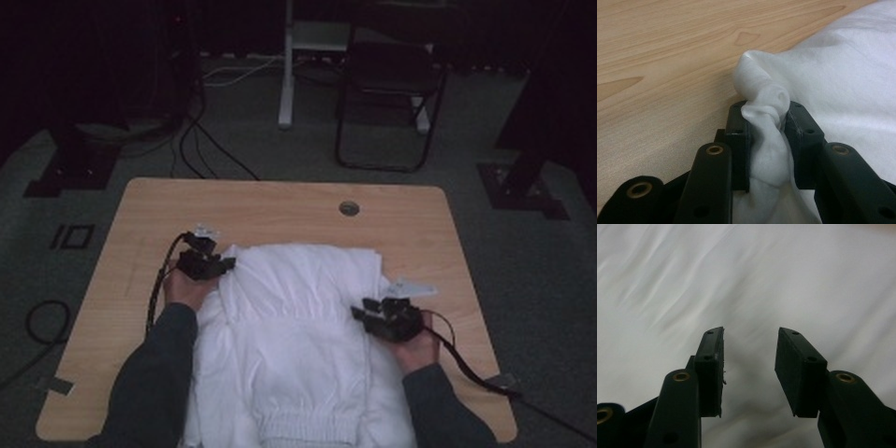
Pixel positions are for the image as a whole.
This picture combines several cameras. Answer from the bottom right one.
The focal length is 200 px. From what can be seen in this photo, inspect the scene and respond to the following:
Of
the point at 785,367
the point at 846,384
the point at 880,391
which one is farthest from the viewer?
the point at 880,391

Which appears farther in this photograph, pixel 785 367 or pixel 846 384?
pixel 785 367

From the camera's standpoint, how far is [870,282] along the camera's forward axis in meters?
0.18

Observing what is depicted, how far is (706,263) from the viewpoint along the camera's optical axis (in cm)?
21.3

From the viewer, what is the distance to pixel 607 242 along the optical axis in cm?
25.8

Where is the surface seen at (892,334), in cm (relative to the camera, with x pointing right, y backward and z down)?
(10.2, -15.1, -0.1)

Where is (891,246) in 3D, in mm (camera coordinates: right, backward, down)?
(135, -200, -83)

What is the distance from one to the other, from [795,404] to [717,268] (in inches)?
6.57

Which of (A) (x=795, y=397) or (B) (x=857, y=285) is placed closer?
(A) (x=795, y=397)

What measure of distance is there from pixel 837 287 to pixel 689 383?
15.9 cm

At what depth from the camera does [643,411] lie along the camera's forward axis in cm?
6.0

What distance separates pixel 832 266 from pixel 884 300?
52 mm

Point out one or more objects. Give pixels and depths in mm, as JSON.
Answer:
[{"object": "cloth", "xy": [719, 270], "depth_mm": 205}]

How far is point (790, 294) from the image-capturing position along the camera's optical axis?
18.1cm

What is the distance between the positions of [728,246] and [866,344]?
16.5cm

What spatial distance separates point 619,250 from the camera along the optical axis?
0.806ft

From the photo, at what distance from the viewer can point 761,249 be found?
0.21m

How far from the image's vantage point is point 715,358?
76mm
